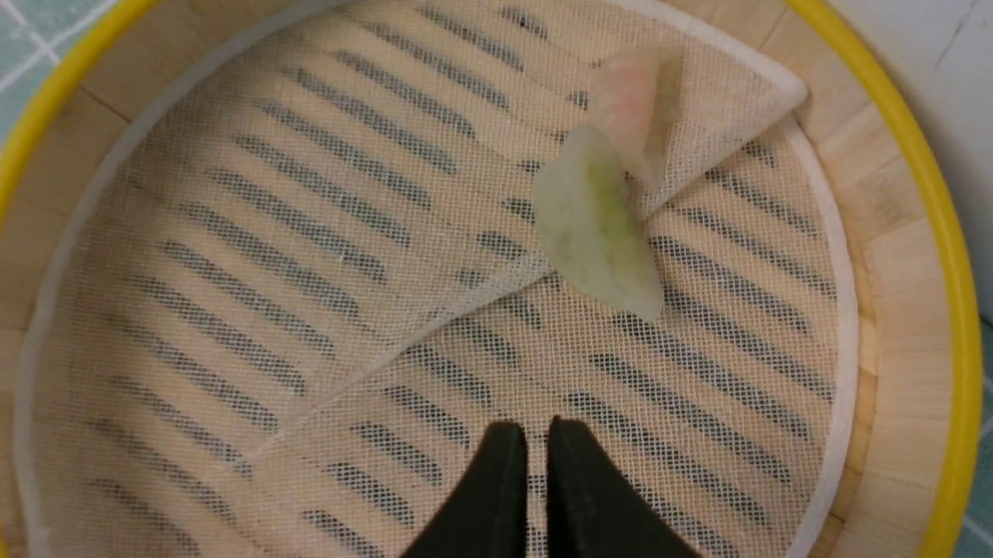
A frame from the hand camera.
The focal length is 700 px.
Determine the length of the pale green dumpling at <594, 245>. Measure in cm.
5.5 centimeters
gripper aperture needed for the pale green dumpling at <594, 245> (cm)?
3.1 centimeters
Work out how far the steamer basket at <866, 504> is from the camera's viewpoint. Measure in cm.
19.4 centimeters
